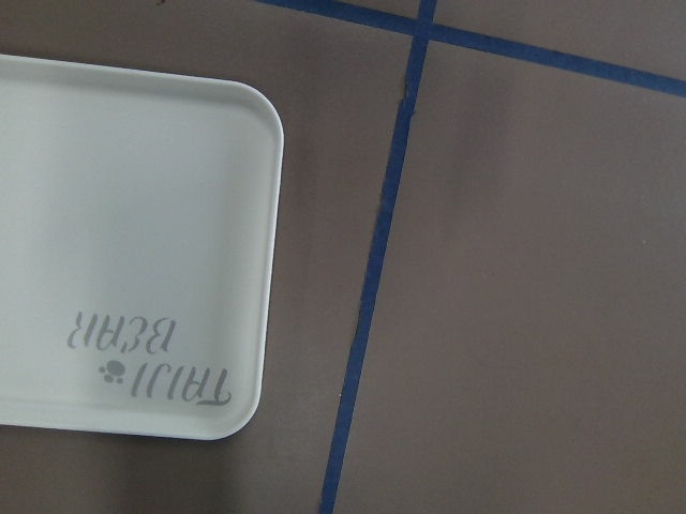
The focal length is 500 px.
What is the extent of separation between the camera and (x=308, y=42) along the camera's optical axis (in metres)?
0.308

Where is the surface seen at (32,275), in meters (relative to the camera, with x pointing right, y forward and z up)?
(-0.195, 0.310, -0.013)

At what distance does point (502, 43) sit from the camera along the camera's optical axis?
317 millimetres

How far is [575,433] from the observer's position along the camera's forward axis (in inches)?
13.72

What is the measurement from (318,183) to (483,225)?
0.112m

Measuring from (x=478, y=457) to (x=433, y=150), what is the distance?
0.214 meters

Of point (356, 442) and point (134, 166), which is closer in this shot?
point (134, 166)

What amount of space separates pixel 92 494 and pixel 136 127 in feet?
0.793

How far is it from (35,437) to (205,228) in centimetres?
17.6

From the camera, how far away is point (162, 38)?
30.2cm

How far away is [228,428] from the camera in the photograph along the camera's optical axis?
323mm

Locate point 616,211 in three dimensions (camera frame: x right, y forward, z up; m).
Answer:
(0.184, 0.334, 0.030)

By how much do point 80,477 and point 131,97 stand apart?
248mm

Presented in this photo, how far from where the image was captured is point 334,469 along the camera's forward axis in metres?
0.339

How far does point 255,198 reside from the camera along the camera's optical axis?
1.029 ft

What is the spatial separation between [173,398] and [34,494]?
0.112m

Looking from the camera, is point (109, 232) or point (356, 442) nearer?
point (109, 232)

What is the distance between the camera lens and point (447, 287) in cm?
33.1

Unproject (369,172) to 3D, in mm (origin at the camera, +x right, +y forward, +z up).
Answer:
(16, 319, 53)

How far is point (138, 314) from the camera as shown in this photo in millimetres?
317

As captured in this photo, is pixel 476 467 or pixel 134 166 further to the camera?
pixel 476 467
